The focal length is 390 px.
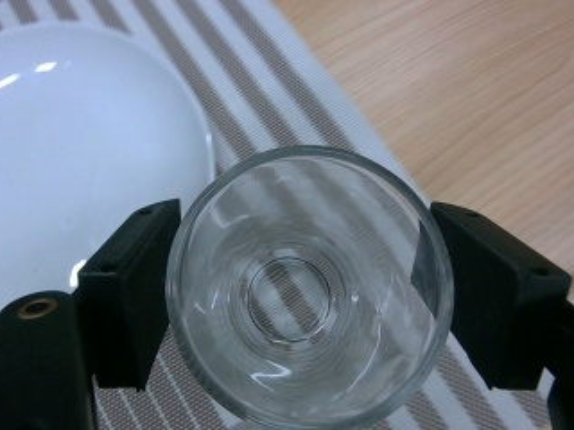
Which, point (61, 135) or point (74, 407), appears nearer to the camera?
point (74, 407)

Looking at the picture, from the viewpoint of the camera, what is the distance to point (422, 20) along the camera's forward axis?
234 mm

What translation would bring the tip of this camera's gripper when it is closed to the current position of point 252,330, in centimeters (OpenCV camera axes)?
(-1.9, 4.4, 5.9)

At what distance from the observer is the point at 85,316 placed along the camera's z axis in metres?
0.07

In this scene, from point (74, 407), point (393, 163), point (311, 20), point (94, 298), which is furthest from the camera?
point (311, 20)

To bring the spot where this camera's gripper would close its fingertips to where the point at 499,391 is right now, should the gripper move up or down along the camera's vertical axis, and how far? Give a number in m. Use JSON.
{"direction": "down", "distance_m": 0.077}

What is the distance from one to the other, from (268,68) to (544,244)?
0.582 feet

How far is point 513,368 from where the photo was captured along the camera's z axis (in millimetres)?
77

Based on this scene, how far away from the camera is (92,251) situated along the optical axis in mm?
205

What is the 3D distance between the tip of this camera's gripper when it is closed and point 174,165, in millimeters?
119

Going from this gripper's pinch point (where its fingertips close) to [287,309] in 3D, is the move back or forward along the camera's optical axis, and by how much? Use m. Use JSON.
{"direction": "forward", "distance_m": 0.064}

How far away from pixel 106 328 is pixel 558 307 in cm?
8.3

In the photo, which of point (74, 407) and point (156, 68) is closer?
point (74, 407)

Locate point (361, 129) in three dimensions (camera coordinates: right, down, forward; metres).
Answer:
(0.041, -0.048, 0.220)

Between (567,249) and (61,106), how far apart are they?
0.29 metres

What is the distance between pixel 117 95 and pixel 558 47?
25.4cm

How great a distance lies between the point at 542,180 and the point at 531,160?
1.2cm

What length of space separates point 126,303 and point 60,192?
0.17m

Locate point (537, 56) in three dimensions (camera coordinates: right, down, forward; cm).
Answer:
(14.2, -9.0, 22.7)

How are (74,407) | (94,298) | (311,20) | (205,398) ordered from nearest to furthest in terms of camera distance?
(74,407) < (94,298) < (205,398) < (311,20)

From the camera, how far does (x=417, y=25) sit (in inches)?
9.20

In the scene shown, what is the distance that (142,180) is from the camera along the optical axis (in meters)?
0.21

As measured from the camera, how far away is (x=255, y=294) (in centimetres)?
17.9

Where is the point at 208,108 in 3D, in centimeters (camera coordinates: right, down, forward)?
(-4.6, -6.3, 22.7)

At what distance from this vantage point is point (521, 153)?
21.5 centimetres

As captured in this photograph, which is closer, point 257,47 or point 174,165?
point 174,165

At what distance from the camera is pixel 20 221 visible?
0.21m
